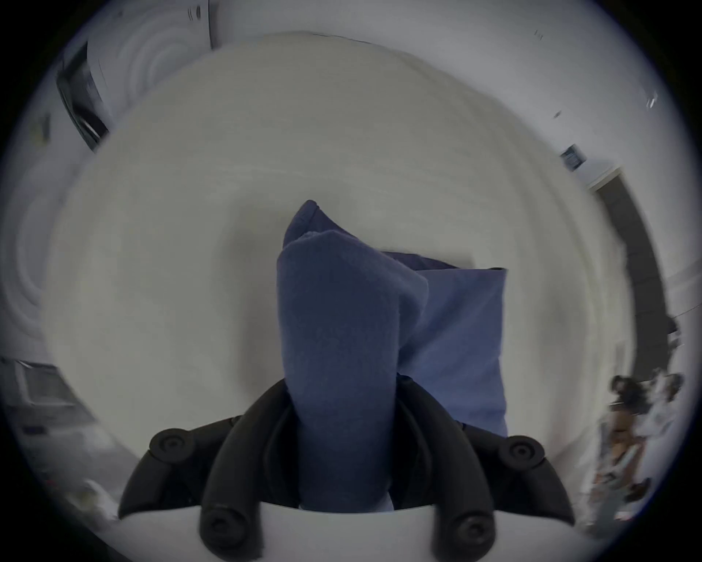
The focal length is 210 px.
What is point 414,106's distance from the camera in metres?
0.26

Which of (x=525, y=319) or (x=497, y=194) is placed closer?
(x=525, y=319)

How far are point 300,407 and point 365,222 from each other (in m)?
0.15

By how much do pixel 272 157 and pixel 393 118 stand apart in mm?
185

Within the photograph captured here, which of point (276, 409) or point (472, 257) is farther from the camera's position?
point (472, 257)

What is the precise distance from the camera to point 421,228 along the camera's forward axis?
19.0 centimetres

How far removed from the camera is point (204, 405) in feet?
0.40

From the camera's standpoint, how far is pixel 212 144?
175 mm

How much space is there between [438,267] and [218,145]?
27.8cm

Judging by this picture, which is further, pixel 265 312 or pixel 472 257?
pixel 472 257

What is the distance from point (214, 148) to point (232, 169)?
0.178 ft

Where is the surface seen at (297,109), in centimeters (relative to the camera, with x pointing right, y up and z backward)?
(-7.2, 23.1, -20.9)

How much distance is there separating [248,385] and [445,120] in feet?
1.50

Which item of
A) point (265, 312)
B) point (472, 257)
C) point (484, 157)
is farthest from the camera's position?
point (484, 157)

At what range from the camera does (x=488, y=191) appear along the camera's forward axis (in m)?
0.23

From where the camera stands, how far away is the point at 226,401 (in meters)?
0.13

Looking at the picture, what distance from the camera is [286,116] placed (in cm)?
20.2

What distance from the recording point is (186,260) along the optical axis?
0.476 feet

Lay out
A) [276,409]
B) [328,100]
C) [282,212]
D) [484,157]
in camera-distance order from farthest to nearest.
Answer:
[484,157]
[328,100]
[282,212]
[276,409]

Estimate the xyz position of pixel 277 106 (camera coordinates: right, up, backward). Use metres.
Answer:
(-0.102, 0.242, -0.207)

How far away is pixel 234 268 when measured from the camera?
152mm

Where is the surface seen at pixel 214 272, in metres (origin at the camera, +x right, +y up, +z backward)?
(-0.114, 0.008, -0.148)
